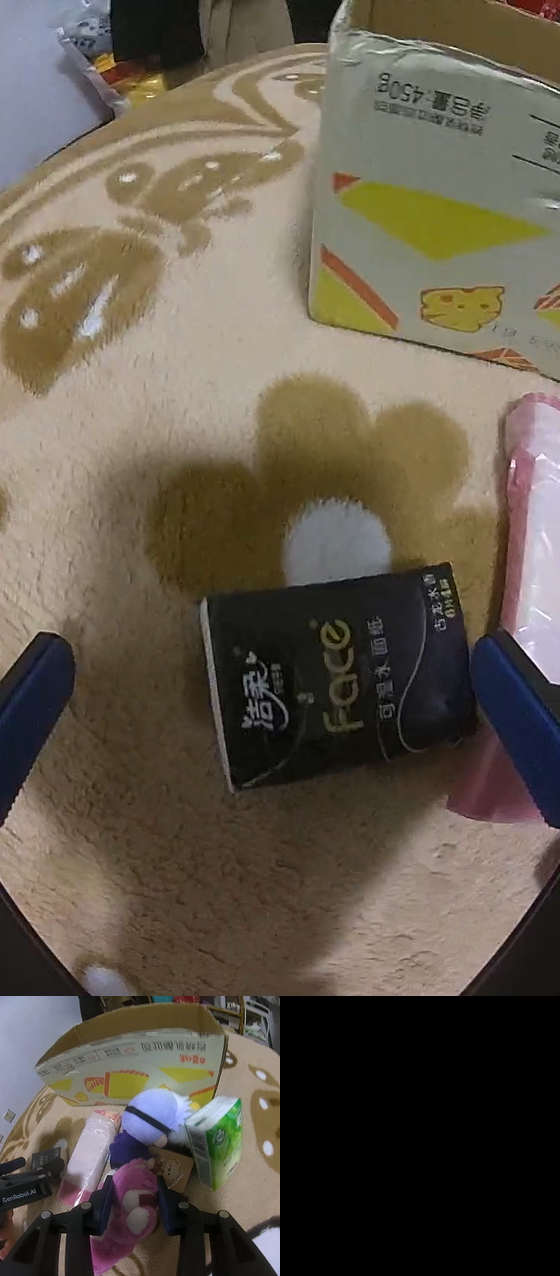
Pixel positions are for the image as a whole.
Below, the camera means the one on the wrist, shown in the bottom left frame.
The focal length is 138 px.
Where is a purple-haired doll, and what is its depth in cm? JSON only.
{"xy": [148, 1121], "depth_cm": 12.3}
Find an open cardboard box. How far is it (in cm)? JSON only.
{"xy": [135, 1063], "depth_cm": 12.3}
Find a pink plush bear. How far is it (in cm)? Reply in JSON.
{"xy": [132, 1208], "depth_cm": 9.2}
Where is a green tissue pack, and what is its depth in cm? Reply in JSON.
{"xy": [217, 1143], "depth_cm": 8.5}
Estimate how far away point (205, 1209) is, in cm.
12.0
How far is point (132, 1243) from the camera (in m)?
0.095
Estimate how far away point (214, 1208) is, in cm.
11.7
